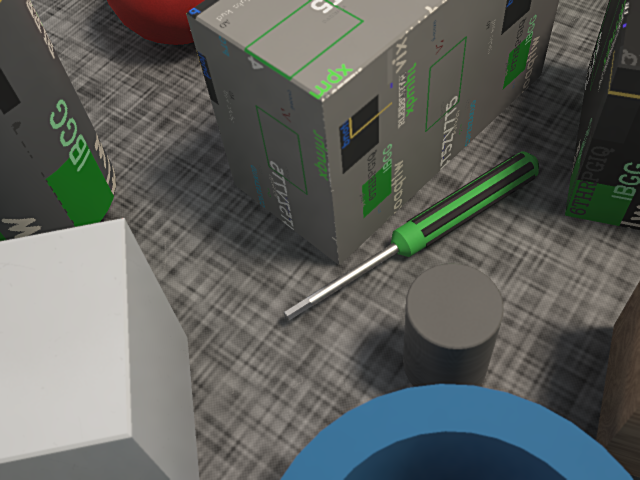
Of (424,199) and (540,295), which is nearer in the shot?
(540,295)

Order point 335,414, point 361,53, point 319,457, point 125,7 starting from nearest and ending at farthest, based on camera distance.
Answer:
point 319,457, point 361,53, point 335,414, point 125,7

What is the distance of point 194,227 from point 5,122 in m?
0.086

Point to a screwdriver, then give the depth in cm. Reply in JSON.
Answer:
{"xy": [439, 220], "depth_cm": 27.0}

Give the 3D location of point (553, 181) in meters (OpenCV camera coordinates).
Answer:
(0.094, -0.024, 0.290)

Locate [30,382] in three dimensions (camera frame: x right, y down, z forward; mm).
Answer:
(-70, 34, 174)

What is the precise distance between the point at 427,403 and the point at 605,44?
0.158m

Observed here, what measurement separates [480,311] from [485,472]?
0.156 ft

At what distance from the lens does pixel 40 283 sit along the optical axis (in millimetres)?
189

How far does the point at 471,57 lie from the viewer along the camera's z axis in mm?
258

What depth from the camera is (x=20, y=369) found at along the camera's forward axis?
176mm

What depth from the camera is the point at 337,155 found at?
226 millimetres

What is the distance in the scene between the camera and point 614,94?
0.225m

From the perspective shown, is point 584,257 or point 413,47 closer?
point 413,47

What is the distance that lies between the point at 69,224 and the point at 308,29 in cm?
12.4

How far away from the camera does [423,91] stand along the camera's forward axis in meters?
0.245

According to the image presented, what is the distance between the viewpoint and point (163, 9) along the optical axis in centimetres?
31.4

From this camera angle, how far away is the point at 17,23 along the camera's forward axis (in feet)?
0.717
